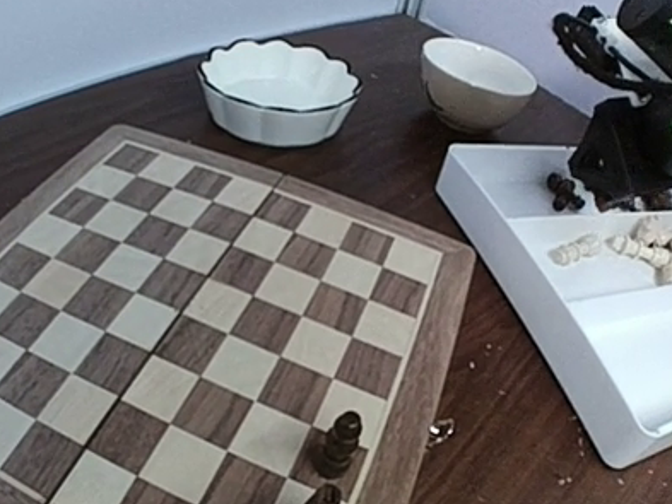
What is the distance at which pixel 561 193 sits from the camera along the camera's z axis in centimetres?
48.1

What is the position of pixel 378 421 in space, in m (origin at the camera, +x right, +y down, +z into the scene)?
(0.022, 0.083, 0.274)

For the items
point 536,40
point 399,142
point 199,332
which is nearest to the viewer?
point 199,332

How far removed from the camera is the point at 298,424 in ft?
0.86

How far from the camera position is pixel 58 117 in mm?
462

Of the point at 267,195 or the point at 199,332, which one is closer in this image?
the point at 199,332

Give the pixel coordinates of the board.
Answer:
(173, 306)

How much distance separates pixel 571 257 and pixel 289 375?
26.4 cm

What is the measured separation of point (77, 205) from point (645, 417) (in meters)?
0.40

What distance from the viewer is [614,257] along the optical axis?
0.45 meters

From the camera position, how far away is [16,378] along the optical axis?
0.812 ft

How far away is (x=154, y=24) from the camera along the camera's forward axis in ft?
1.83

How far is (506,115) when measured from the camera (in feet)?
1.72

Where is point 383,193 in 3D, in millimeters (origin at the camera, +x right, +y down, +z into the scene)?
(38, -46, 452)

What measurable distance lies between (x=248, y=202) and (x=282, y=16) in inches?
15.93

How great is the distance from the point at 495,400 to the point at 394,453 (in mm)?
94

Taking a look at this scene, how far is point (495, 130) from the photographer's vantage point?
22.61 inches

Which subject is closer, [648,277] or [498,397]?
[498,397]
